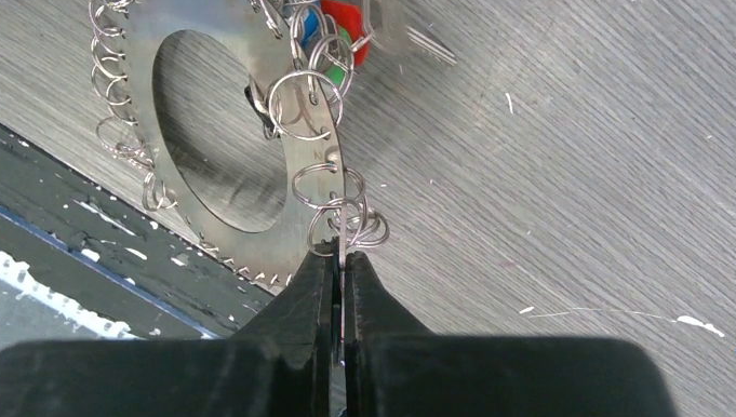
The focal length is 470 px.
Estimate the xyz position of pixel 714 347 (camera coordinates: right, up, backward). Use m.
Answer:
(0.191, -0.076, -0.264)

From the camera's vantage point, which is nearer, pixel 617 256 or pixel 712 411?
pixel 617 256

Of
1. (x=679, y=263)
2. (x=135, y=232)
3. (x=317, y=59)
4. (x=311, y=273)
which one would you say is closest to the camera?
(x=311, y=273)

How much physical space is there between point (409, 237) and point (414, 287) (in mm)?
36

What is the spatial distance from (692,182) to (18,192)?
35.5 centimetres

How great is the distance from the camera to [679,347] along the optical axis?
267 mm

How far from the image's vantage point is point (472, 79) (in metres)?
0.198

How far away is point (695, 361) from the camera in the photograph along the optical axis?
0.271m

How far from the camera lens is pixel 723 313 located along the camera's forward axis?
0.820 ft

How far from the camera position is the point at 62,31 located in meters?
0.208

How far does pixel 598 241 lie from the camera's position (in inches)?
9.25

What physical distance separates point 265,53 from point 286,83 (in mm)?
12

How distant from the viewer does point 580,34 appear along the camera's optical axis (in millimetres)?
183

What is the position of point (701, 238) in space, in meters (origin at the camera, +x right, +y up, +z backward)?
(0.158, -0.014, -0.226)

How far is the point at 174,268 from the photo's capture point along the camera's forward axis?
28.4cm

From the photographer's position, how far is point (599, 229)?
0.757 feet

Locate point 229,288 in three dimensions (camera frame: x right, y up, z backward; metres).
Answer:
(-0.086, -0.050, -0.288)

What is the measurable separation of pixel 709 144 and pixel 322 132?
17.0 cm

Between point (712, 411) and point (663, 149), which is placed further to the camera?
point (712, 411)

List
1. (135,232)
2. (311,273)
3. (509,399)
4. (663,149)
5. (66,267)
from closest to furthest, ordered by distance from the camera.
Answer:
(509,399)
(311,273)
(663,149)
(135,232)
(66,267)

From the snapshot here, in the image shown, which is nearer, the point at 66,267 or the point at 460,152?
the point at 460,152

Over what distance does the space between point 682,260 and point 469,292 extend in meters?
0.105
